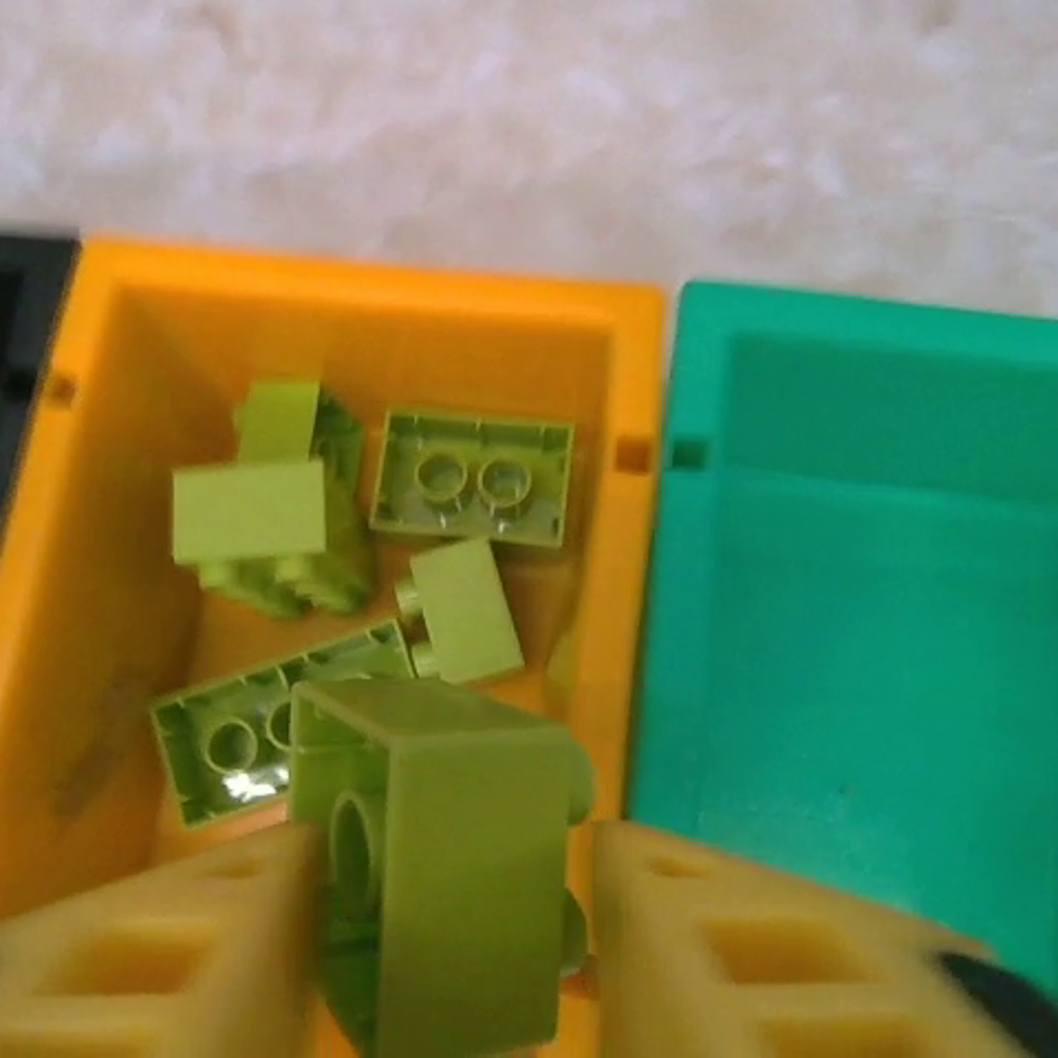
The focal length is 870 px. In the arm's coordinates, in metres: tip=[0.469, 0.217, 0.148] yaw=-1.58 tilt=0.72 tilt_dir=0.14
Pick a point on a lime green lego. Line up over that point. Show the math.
Lime green lego: at (446, 878)
Going straight down, the gripper lands at: (455, 865)
Offset right in the image ≈ 0.001 m
Offset up in the image ≈ 0.001 m
Image right, in the arm's axes = (cos(yaw), sin(yaw)) = (cos(-1.58), sin(-1.58)) = (-0.009, -1.000)
Image up, in the arm's axes = (-sin(yaw), cos(yaw)) = (1.000, -0.009)
Move = offset right · image right + offset up · image up = 0.001 · (-0.009, -1.000) + 0.001 · (1.000, -0.009) = (0.001, -0.001) m
Goal = tip + move = (0.469, 0.217) + (0.001, -0.001) = (0.470, 0.216) m
Length of the move = √(0.001² + (-0.001)²) = 0.001 m
Lined up before the move (within 0.02 m)? 0.001 < 0.02, so yes
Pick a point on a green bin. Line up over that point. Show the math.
Green bin: at (891, 574)
Going straight down, the gripper lands at: (455, 865)
Offset right in the image ≈ 0.096 m
Offset up in the image ≈ 0.058 m
Image right, in the arm's axes = (cos(yaw), sin(yaw)) = (cos(-1.58), sin(-1.58)) = (-0.009, -1.000)
Image up, in the arm's axes = (-sin(yaw), cos(yaw)) = (1.000, -0.009)
Move = offset right · image right + offset up · image up = 0.096 · (-0.009, -1.000) + 0.058 · (1.000, -0.009) = (0.057, -0.097) m
Goal = tip + move = (0.469, 0.217) + (0.057, -0.097) = (0.526, 0.120) m
Length of the move = √(0.057² + (-0.097)²) = 0.113 m
Lined up before the move (within 0.02 m)? 0.113 ≥ 0.02, so no
